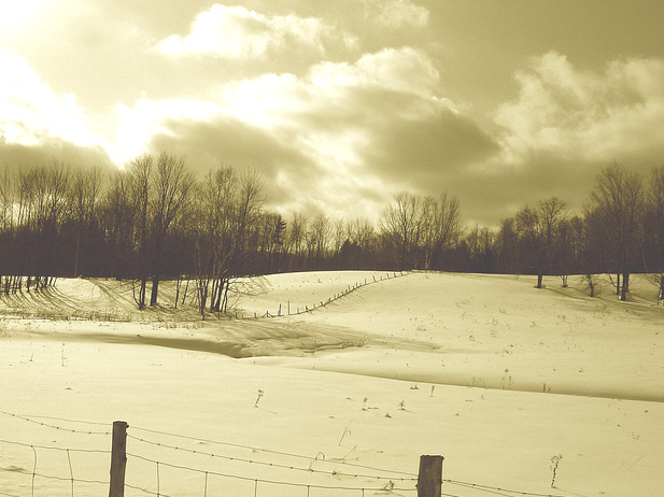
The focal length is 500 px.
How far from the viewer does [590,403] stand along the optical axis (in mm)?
14544

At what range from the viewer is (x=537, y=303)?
51.8m

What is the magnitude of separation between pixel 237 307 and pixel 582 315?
33.6 meters

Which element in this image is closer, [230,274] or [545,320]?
[545,320]

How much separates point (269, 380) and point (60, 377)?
230 inches

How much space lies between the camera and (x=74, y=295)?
2155 inches

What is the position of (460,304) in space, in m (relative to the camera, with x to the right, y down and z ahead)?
(12.91, 5.71, 50.70)

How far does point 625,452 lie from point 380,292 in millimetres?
48292

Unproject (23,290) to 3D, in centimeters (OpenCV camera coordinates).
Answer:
(-3477, 480, 5689)

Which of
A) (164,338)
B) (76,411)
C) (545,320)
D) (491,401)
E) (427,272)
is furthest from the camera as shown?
(427,272)

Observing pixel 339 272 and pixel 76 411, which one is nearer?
pixel 76 411

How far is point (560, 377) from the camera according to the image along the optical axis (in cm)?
1925

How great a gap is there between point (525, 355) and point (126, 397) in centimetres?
1970

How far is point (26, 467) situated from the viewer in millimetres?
7313

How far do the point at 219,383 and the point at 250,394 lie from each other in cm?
168

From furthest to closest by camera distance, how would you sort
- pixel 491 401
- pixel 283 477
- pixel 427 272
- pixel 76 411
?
1. pixel 427 272
2. pixel 491 401
3. pixel 76 411
4. pixel 283 477

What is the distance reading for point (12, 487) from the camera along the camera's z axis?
21.4 ft

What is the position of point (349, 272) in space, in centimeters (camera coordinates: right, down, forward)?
(265, 374, 7748)

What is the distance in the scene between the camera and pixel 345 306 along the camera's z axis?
51.9 meters

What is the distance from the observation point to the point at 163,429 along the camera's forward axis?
9.70 m

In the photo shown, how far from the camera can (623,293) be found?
57.3 metres

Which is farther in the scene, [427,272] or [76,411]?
[427,272]

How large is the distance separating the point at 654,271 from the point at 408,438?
75.7 m
